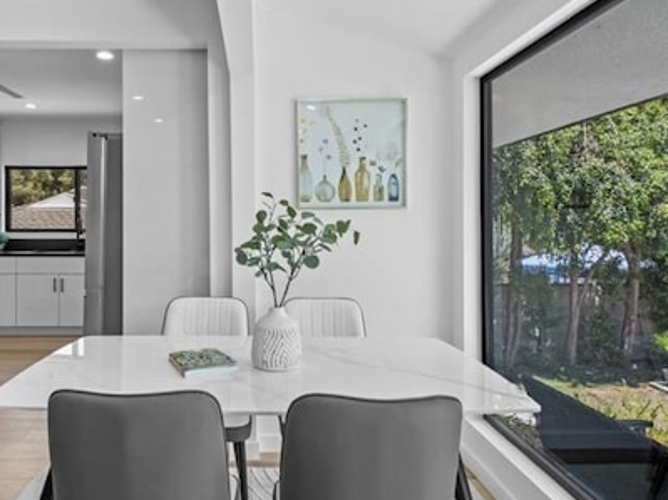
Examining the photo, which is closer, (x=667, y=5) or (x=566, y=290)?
(x=667, y=5)

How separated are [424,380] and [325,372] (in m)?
0.32

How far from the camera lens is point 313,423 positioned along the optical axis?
4.61ft

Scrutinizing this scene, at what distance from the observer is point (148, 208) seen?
352 cm

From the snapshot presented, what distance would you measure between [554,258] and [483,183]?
886mm

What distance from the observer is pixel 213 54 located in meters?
3.40

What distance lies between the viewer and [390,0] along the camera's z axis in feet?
10.0

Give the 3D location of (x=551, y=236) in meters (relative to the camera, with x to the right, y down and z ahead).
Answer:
(0.89, -0.06, 2.65)

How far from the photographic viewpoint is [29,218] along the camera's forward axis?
22.4 feet

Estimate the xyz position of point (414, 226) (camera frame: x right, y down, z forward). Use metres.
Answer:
(0.45, -0.13, 3.55)

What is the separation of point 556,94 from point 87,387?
83.5 inches

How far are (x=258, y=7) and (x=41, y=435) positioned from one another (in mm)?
2745

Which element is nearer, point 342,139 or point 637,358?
point 637,358

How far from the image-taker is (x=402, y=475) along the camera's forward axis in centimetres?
141

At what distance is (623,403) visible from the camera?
2.14m

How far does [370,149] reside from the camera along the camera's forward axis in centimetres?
350

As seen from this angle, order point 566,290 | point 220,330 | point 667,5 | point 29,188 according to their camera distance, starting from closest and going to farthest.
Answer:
point 667,5
point 566,290
point 220,330
point 29,188

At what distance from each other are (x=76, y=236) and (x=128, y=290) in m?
3.82

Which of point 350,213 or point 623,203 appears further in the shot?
point 350,213

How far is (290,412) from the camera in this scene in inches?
55.9

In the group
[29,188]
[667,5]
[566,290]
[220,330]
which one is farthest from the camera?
[29,188]

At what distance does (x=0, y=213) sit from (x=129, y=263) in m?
4.14

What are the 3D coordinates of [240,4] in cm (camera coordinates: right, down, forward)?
(-38, -99, 245)
